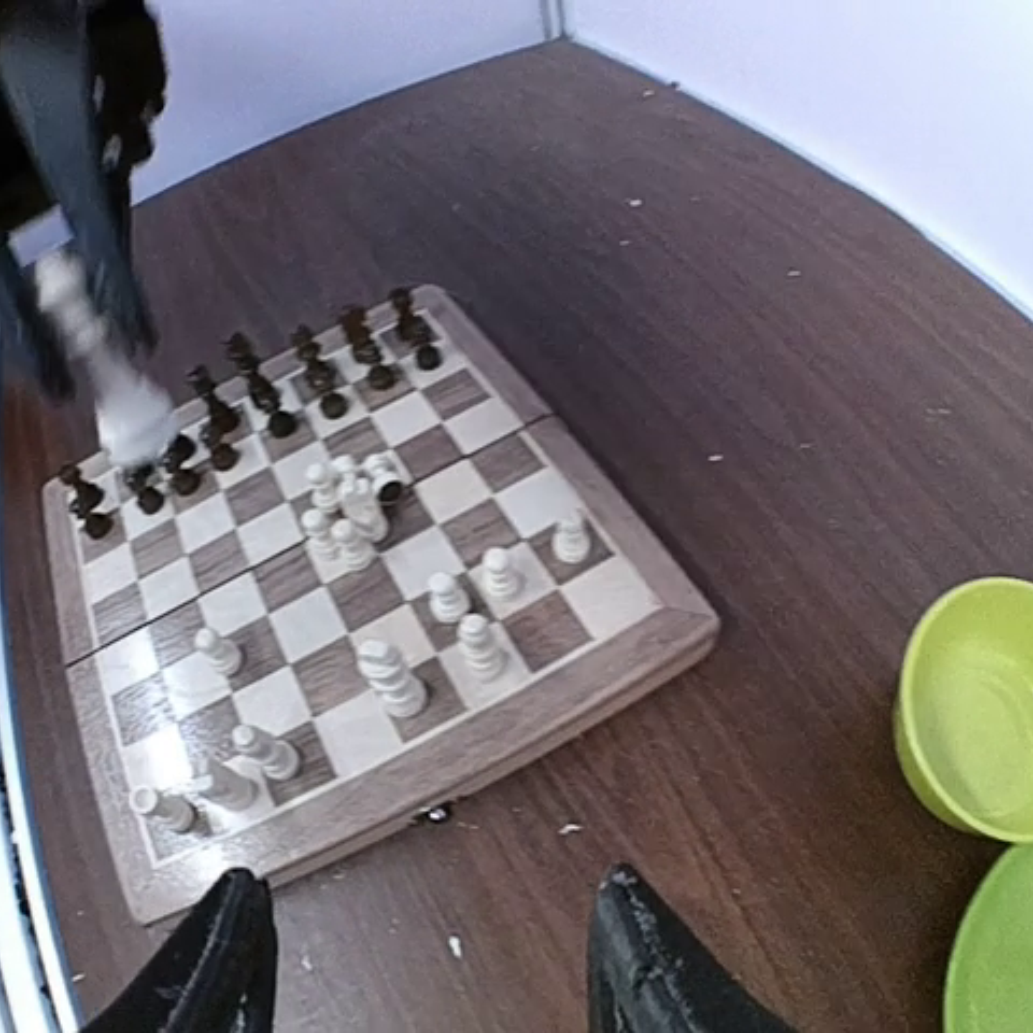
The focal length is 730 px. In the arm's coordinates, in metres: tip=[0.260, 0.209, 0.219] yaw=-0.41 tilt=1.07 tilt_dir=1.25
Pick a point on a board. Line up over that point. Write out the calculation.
Board: pixel (599, 629)
Spot straight below the gripper: (515, 953)
Error right in the image ≈ 0.045 m
Error up in the image ≈ 0.130 m
Image right, in the arm's axes = (cos(yaw), sin(yaw)) = (cos(-0.41), sin(-0.41)) = (0.917, -0.399)
Image up, in the arm's axes = (-sin(yaw), cos(yaw)) = (0.399, 0.917)
Move = error right * image right + error up * image up = 0.045 * (0.917, -0.399) + 0.130 * (0.399, 0.917) = (0.093, 0.101) m
New position = tip + move = (0.260, 0.209) + (0.093, 0.101) = (0.353, 0.310) m
Distance to move = sqrt(0.093^2 + 0.101^2) = 0.137 m
Lined up before moving (within 0.02 m)? 0.137 >= 0.02, so no
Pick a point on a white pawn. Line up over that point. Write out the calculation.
White pawn: pixel (272, 754)
Spot straight below the gripper: (515, 953)
Error right in the image ≈ -0.090 m
Error up in the image ≈ 0.079 m
Image right, in the arm's axes = (cos(yaw), sin(yaw)) = (cos(-0.41), sin(-0.41)) = (0.917, -0.399)
Image up, in the arm's axes = (-sin(yaw), cos(yaw)) = (0.399, 0.917)
Move = error right * image right + error up * image up = -0.090 * (0.917, -0.399) + 0.079 * (0.399, 0.917) = (-0.051, 0.108) m
New position = tip + move = (0.260, 0.209) + (-0.051, 0.108) = (0.209, 0.317) m
Distance to move = sqrt((-0.051)^2 + 0.108^2) = 0.119 m
Lined up before moving (within 0.02 m)? 0.119 >= 0.02, so no
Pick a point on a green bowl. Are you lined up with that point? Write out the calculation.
Green bowl: pixel (995, 700)
Spot straight below the gripper: (515, 953)
Error right in the image ≈ 0.228 m
Error up in the image ≈ 0.067 m
Image right, in the arm's axes = (cos(yaw), sin(yaw)) = (cos(-0.41), sin(-0.41)) = (0.917, -0.399)
Image up, in the arm's axes = (-sin(yaw), cos(yaw)) = (0.399, 0.917)
Move = error right * image right + error up * image up = 0.228 * (0.917, -0.399) + 0.067 * (0.399, 0.917) = (0.236, -0.030) m
New position = tip + move = (0.260, 0.209) + (0.236, -0.030) = (0.496, 0.179) m
Distance to move = sqrt(0.236^2 + (-0.030)^2) = 0.238 m
Lined up (within 0.02 m)? 0.238 >= 0.02, so no
